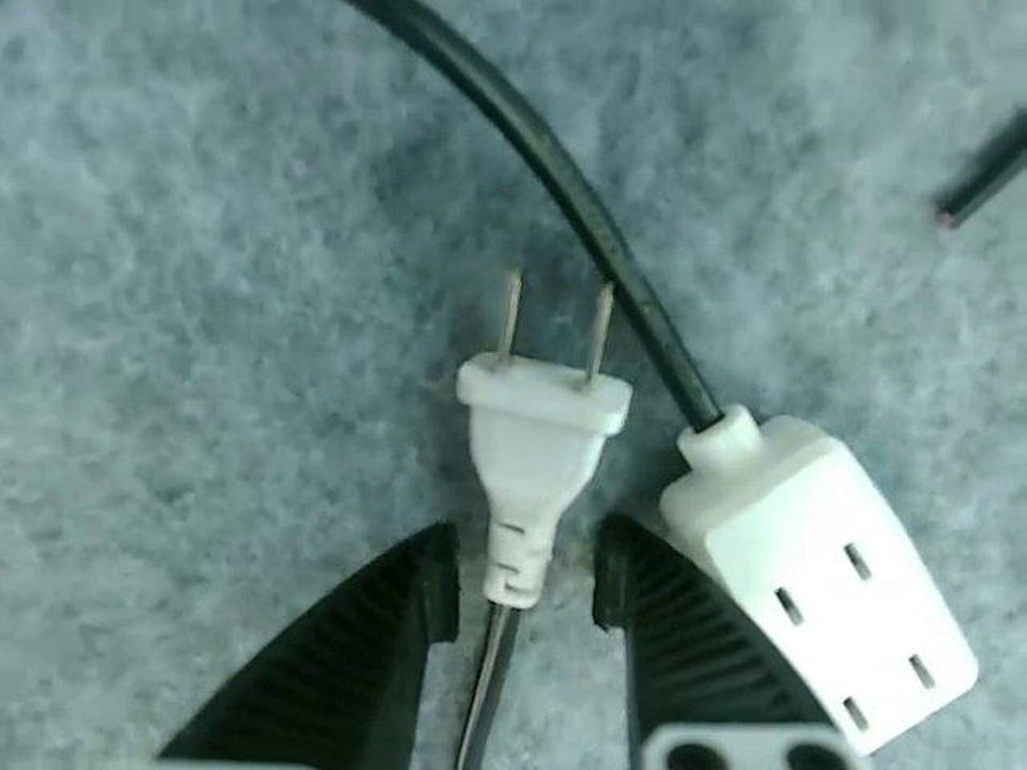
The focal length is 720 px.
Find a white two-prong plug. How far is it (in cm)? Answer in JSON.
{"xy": [538, 441], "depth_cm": 9.7}
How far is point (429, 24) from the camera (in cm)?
8.9
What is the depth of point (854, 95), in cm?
10.2
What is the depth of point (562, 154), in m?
0.092
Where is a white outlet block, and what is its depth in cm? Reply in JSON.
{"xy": [819, 562], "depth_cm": 10.1}
